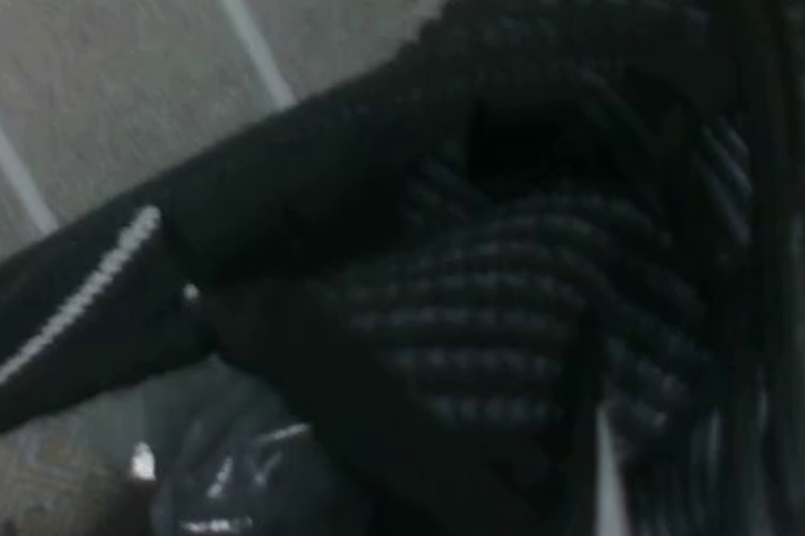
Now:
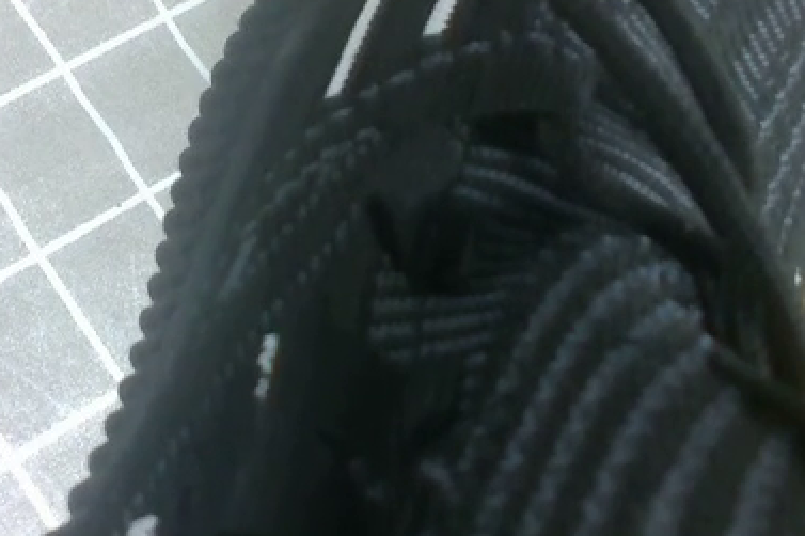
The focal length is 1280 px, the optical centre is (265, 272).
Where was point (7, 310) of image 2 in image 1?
out of view
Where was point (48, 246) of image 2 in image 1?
out of view
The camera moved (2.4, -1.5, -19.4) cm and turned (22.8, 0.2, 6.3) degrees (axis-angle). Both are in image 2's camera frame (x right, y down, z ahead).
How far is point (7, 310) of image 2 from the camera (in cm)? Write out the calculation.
Same point in image 1: out of view, so can't triangulate
Depth by eye ≈ 37.8 cm
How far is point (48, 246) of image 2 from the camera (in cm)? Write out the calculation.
Same point in image 1: out of view, so can't triangulate
Depth by eye ≈ 38.7 cm
